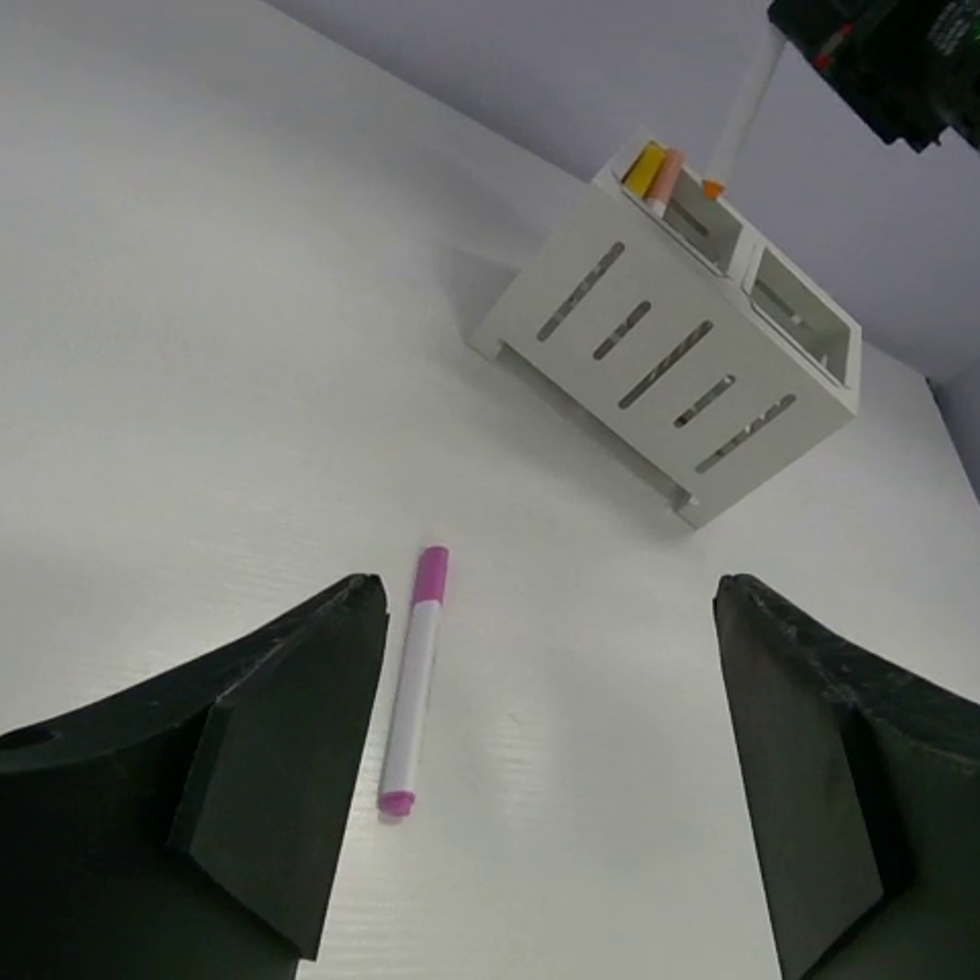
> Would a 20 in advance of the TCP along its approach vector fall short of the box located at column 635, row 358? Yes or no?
No
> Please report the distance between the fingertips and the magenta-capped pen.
Approximately 8.2 in
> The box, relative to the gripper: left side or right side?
Right
